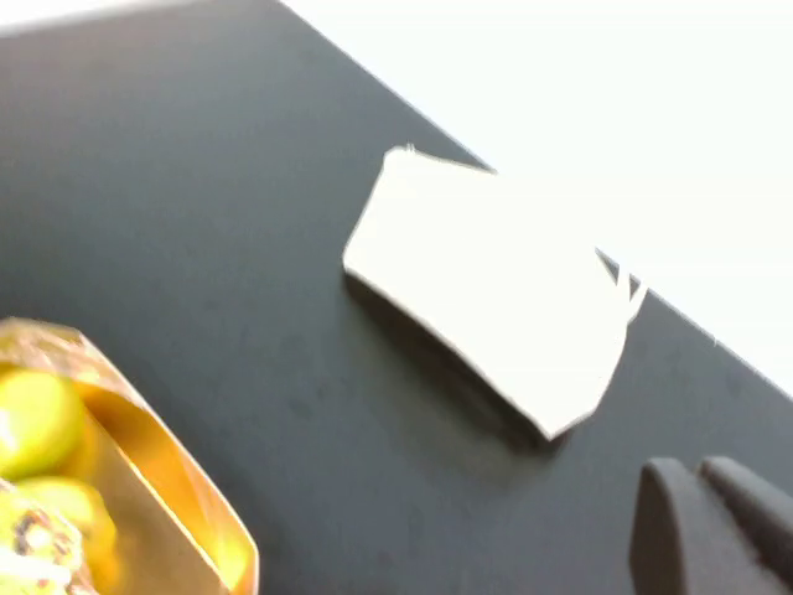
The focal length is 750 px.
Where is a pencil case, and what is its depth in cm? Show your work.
Pixel: (496, 291)
Endpoints: (379, 174), (612, 373)
Span in the image = √((612 - 379)² + (373 - 174)²) = 306 px
Actual span ≈ 21.3 cm
Distance from the camera = focal length · actual span / span in the image = 750 · 21.3 / 306 = 52.2 cm
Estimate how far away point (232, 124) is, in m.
0.618
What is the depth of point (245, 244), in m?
0.530
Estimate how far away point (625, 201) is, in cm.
64.0
